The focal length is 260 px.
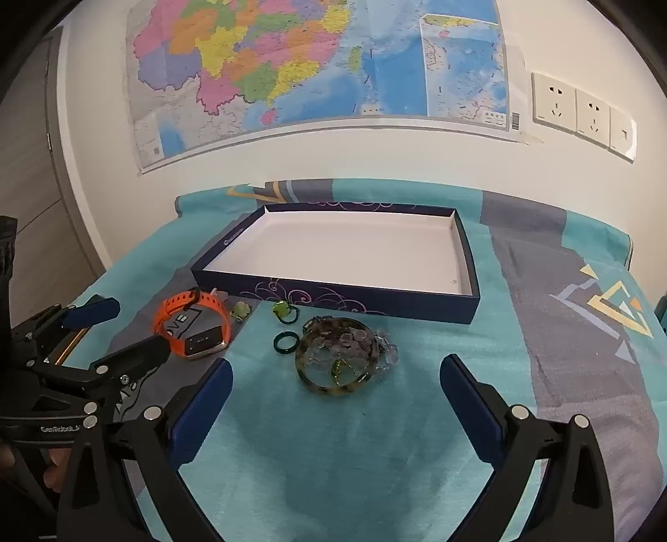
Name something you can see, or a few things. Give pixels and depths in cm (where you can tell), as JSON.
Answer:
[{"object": "green-stone ring", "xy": [284, 313]}, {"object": "tortoiseshell bangle", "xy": [338, 361]}, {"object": "open navy box", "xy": [334, 294], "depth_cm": 21.9}, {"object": "dark green ring", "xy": [284, 342]}]

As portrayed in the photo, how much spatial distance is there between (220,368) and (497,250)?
326 mm

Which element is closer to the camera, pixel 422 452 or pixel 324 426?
pixel 422 452

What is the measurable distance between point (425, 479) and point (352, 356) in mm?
100

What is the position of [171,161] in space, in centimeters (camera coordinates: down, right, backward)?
(-33.1, -42.8, -50.7)

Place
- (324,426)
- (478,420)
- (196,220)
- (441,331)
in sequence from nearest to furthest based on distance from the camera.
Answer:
(478,420) → (324,426) → (441,331) → (196,220)

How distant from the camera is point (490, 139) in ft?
0.97

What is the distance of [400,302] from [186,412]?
17.4 centimetres

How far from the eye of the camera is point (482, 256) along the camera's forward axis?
0.27 meters

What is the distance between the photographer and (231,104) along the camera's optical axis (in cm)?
38.1

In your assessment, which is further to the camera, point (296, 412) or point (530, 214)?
point (530, 214)

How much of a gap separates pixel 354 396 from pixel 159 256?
0.41 m

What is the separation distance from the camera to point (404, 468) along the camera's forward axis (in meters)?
0.12

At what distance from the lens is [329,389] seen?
16.3 centimetres

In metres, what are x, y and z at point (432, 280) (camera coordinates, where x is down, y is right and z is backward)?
(-0.008, 0.101, -0.250)

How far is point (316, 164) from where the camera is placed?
0.42 meters

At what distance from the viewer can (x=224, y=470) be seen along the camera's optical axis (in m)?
0.12

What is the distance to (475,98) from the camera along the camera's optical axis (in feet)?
0.86
